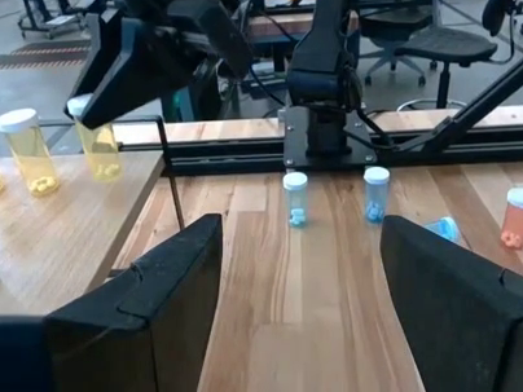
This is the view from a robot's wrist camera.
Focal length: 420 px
the yellow medicine bottle at pixel column 17, row 124 distance (gripper tips) = 26.5 cm
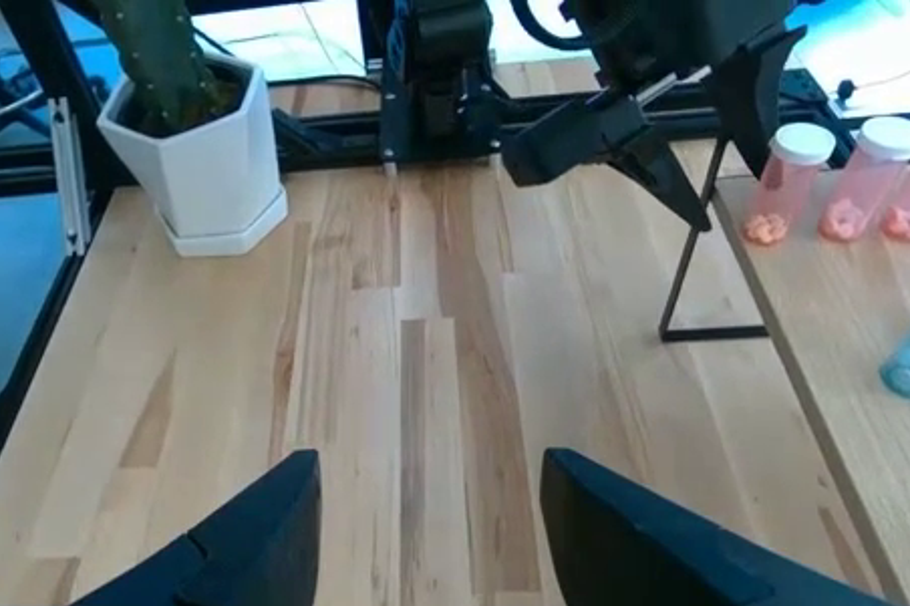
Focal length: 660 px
the pink bottle at pixel column 892, row 137 distance (gripper tips) = 33.3 cm
